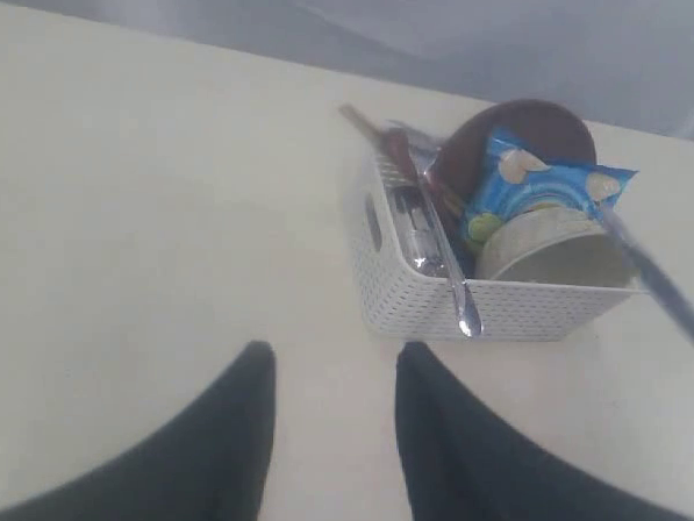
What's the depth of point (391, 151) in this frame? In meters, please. 0.453 m
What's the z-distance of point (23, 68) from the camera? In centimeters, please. 51.6 cm
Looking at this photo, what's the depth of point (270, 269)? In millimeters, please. 460 mm
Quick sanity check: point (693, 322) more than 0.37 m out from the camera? yes
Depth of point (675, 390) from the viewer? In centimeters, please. 52.2 cm
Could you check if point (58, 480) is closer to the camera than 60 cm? yes
